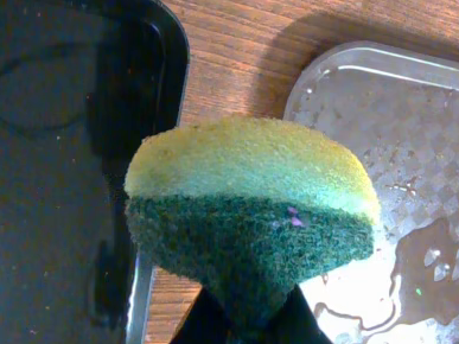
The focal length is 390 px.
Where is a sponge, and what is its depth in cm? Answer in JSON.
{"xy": [255, 208], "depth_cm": 7.4}
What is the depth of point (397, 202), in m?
0.27
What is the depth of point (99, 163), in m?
0.21
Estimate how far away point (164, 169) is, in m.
0.08
